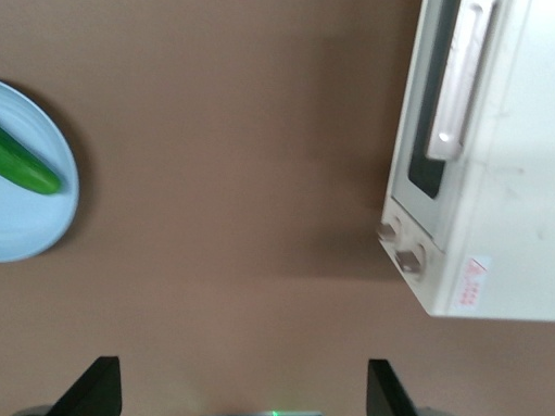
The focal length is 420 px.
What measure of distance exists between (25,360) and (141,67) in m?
0.453

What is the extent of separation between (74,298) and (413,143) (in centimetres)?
48.5

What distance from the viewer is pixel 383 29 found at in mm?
486

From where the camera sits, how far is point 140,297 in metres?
0.580

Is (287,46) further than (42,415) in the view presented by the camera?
Yes

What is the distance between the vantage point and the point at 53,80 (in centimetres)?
47.8

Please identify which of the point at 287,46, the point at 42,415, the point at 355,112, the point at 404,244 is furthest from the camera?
the point at 355,112

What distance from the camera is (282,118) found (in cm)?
51.1

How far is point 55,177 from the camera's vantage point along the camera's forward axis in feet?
1.629

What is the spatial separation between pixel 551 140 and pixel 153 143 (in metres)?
0.410

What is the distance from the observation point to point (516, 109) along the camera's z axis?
0.314 meters

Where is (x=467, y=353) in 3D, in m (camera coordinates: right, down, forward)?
(0.302, 0.232, 0.656)

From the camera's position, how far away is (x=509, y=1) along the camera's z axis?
0.957 feet

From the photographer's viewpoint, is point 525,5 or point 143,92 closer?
point 525,5

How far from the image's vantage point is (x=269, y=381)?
25.47 inches

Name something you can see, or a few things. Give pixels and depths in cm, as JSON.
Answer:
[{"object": "small red-printed label", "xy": [472, 281], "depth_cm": 36.4}]

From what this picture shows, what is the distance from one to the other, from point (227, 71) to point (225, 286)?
0.936 ft

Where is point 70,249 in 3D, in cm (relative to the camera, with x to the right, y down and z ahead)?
(-27.3, 5.5, 54.8)
